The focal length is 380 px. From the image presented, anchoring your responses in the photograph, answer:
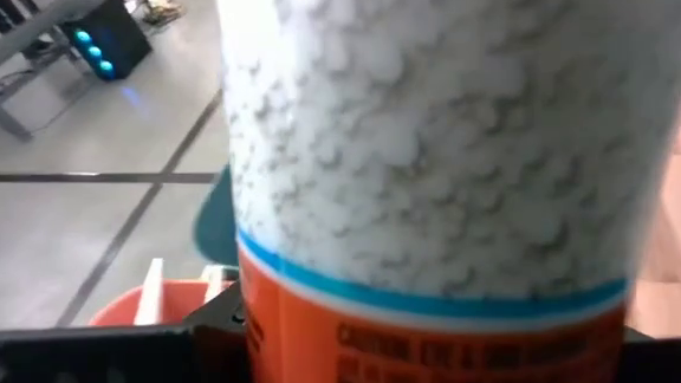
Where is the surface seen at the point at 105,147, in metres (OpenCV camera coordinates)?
(-1.484, -0.280, 2.464)

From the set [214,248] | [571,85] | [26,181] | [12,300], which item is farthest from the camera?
[26,181]

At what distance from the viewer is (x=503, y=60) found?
3.9 cm

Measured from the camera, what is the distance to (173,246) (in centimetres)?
169.7

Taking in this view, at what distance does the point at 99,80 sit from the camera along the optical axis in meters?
3.26

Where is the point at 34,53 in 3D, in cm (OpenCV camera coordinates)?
(-243.4, -109.8, 311.7)

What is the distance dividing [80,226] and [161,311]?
6.757 ft

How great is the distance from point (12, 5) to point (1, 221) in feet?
5.55

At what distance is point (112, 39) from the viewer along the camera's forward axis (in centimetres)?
307.3

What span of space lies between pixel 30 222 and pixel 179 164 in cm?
84.6

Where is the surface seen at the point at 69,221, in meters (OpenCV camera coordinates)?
(-1.396, 0.156, 2.009)

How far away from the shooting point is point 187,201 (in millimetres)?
1882

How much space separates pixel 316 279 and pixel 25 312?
6.966ft

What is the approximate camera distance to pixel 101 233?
187.7 centimetres

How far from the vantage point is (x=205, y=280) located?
27.3 centimetres

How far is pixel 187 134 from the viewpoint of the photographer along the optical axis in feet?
7.62

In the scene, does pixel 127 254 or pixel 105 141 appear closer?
pixel 127 254

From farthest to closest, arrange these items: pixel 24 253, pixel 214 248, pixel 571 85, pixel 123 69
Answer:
pixel 123 69, pixel 24 253, pixel 214 248, pixel 571 85

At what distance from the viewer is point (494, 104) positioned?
0.131ft

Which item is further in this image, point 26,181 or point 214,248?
point 26,181

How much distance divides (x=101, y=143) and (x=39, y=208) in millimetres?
547

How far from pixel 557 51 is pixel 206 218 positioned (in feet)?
1.02

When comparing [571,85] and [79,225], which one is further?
[79,225]
